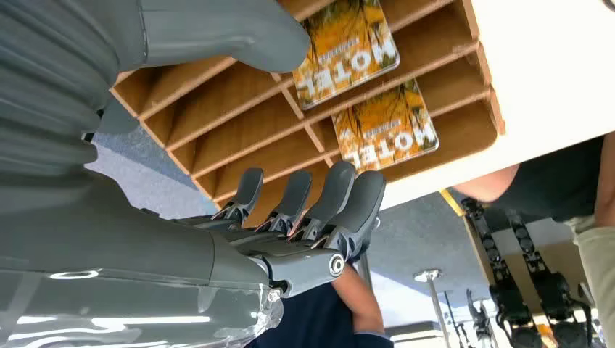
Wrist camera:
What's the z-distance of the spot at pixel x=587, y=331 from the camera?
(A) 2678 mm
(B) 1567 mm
B
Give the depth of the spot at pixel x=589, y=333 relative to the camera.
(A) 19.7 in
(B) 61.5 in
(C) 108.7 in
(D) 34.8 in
B
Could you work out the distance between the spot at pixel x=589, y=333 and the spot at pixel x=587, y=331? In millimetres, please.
11 mm.
